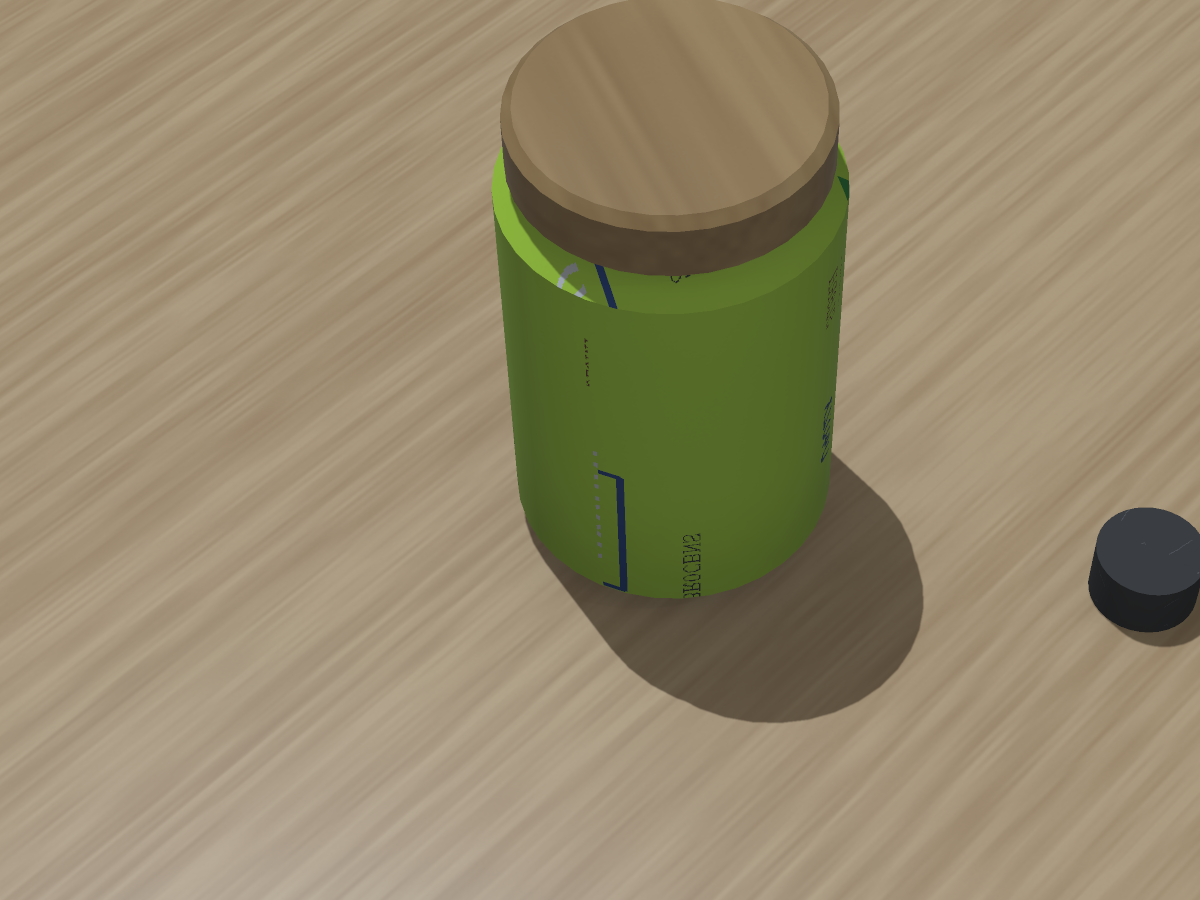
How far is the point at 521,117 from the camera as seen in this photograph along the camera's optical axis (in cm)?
43.5

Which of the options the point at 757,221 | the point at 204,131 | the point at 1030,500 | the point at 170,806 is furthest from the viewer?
the point at 204,131

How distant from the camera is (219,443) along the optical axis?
0.535m

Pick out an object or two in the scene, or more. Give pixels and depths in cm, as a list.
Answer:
- jar [671,291]: 43.1 cm

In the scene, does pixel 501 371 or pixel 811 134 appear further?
pixel 501 371

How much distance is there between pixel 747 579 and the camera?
1.637ft

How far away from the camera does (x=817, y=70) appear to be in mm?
440

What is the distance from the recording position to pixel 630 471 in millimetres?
468

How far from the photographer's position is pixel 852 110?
0.595 meters

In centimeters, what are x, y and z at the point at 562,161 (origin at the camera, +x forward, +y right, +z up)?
(42.8, -0.7, 5.0)

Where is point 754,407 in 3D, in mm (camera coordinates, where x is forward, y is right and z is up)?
(457, 29, 8)

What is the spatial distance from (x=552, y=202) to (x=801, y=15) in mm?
211

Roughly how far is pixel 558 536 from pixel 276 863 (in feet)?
0.284

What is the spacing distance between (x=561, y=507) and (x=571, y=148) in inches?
3.46

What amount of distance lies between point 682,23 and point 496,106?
0.511ft

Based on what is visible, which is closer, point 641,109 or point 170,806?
point 641,109

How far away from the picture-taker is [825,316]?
1.497ft

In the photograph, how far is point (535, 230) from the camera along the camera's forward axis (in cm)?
44.0
